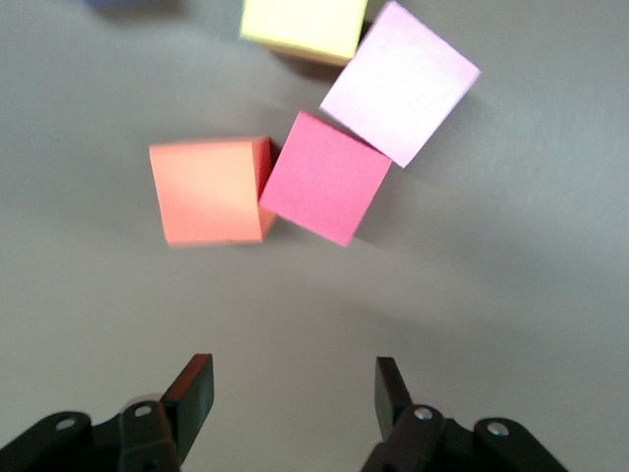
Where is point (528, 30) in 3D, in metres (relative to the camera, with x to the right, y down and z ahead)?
(0.135, -0.134, 0.242)

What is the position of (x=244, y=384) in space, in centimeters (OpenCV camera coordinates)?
(-6.7, 13.2, 34.7)

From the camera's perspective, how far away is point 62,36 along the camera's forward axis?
0.26 m

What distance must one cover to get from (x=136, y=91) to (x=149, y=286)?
0.15m

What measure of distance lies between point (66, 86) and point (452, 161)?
0.28 m

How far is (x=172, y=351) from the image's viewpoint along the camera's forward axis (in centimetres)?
34.0

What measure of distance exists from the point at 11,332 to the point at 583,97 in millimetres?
502

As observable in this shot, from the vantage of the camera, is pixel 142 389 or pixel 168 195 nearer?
pixel 168 195

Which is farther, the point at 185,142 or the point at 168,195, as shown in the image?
the point at 185,142

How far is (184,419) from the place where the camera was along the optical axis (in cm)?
12.4

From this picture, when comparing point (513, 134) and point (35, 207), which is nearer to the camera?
point (513, 134)

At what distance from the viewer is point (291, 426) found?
0.36 metres

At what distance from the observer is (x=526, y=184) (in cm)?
27.3

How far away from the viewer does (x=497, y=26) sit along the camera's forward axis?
0.24 m

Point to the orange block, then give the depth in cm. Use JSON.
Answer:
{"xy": [210, 191], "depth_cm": 22.9}

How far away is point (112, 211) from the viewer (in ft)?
0.99

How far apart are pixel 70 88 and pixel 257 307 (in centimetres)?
21.6

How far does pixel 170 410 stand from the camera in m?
0.12
